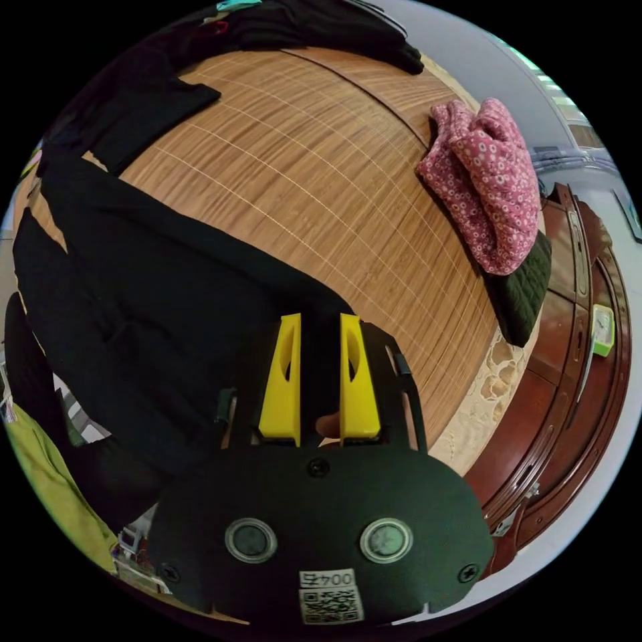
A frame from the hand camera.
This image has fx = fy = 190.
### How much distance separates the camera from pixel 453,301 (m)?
0.346 meters

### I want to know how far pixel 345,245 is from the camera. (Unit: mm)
248 millimeters

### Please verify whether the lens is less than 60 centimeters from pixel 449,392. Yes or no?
yes

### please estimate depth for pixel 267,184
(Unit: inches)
7.8 inches

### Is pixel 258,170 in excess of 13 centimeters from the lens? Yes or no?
yes

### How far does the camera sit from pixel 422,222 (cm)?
28.4 centimeters

